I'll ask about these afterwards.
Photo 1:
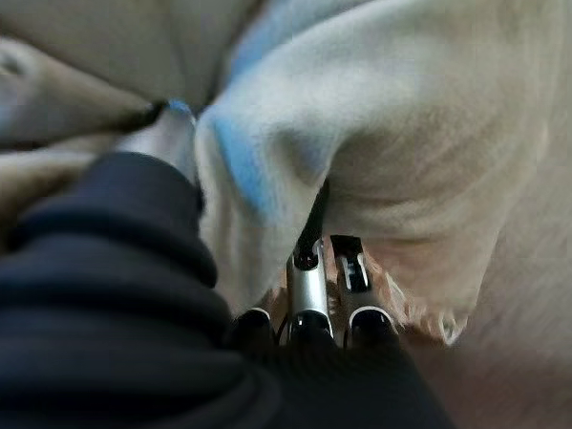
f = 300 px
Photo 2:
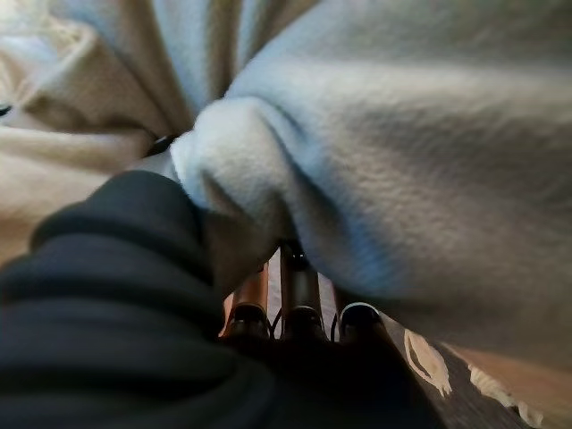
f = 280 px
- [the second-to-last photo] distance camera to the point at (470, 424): 0.27 m
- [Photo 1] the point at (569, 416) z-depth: 0.25 m
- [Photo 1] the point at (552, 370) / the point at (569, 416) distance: 0.03 m
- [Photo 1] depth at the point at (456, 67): 0.09 m
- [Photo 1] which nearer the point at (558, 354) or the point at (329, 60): the point at (329, 60)
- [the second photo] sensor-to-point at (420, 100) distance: 0.04 m
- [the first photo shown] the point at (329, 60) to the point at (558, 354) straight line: 0.31 m
